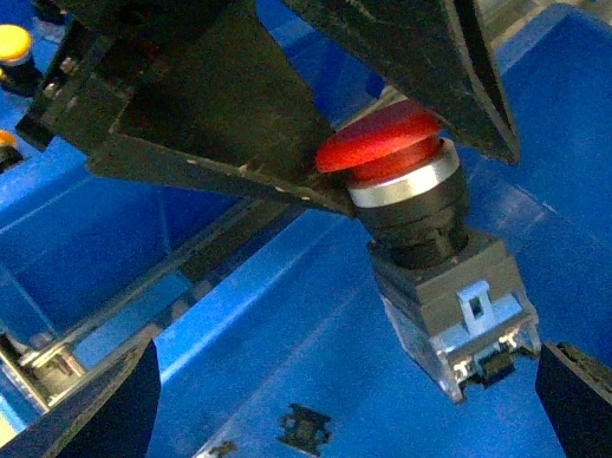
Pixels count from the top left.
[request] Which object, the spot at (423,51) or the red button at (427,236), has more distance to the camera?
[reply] red button at (427,236)
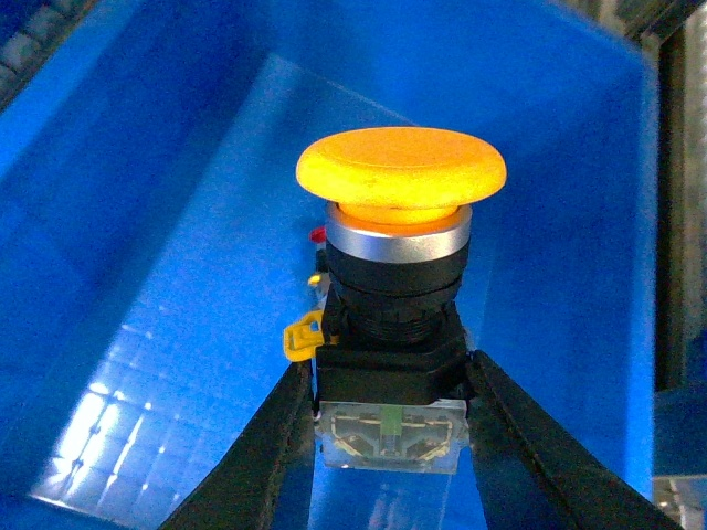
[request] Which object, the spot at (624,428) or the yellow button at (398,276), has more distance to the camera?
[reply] spot at (624,428)
